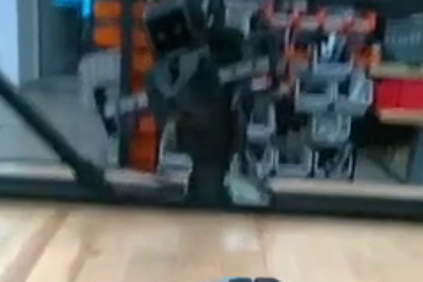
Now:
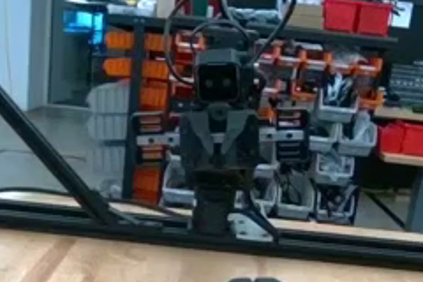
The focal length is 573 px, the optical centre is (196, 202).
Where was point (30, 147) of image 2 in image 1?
[22, 118]
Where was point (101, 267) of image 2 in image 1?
[98, 234]
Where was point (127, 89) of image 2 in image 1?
[118, 57]
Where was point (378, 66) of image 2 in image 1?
[371, 21]
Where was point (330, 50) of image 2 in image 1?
[322, 7]
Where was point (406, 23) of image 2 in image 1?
out of view
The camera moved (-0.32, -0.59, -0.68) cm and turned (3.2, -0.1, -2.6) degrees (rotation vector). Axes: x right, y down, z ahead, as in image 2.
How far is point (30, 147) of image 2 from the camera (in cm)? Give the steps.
Match in image 1: (22, 118)
Lens distortion: small
Corrected for the turn = (22, 118) rotated by (-3.2, 0.1, 2.6) degrees = (28, 143)
Disparity in y = 143 − 147 = -4 px, too small to triangulate
Depth by eye ≈ 75.6 cm
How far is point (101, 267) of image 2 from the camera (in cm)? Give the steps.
Match in image 1: (98, 234)
Lens distortion: small
Corrected for the turn = (98, 234) rotated by (-3.2, 0.1, 2.6) degrees = (97, 262)
Disparity in y = 262 − 267 = -5 px, too small to triangulate
Depth by eye ≈ 67.6 cm
